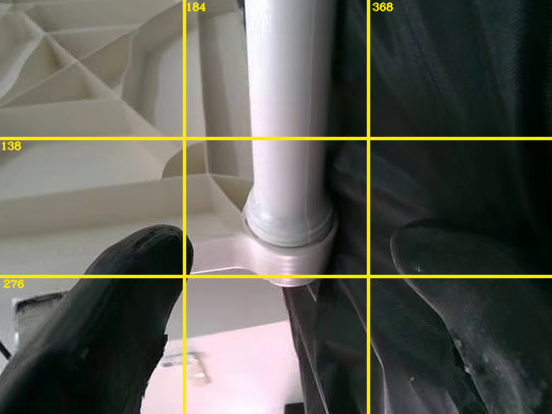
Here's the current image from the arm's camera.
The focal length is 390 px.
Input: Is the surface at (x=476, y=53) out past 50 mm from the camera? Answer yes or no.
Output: yes
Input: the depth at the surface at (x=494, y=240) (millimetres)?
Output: 76
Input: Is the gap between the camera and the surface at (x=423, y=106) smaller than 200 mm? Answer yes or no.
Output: yes
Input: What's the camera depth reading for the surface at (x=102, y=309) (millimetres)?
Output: 64
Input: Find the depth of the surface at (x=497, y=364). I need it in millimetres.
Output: 66
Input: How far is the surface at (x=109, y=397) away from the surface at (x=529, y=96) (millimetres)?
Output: 89
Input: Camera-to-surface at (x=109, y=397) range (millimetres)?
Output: 63
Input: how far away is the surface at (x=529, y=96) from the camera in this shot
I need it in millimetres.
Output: 70
